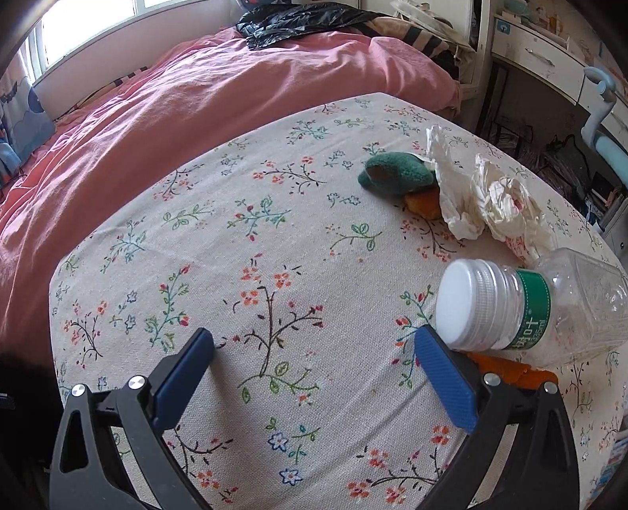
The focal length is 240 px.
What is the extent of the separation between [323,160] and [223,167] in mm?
88

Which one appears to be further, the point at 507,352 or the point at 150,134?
the point at 150,134

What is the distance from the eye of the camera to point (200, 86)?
23.4 cm

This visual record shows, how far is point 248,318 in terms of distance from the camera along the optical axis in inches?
4.65

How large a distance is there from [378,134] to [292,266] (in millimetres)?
178

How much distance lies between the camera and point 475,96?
0.675m

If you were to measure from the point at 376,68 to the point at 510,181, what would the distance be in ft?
1.204

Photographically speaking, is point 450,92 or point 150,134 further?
point 450,92

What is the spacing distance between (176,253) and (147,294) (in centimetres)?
3.4

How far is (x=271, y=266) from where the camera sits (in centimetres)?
13.7

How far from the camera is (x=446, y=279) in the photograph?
9.7 cm

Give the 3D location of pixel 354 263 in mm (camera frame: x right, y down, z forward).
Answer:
(23, 5, 137)

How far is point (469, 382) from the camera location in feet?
0.206

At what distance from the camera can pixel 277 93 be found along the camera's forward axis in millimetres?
266

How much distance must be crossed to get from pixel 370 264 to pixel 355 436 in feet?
0.300

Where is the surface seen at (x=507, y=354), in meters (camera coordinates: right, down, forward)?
(0.112, 0.056, 0.099)

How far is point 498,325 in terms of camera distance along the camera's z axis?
0.073 meters

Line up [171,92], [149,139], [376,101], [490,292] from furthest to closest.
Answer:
[376,101] → [171,92] → [149,139] → [490,292]

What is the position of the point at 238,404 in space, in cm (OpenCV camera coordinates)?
(-3.5, 6.8, 9.3)

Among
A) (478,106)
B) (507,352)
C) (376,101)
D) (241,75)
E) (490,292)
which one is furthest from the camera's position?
(478,106)

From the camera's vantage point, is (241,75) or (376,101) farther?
(376,101)

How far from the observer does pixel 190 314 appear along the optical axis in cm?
11.9
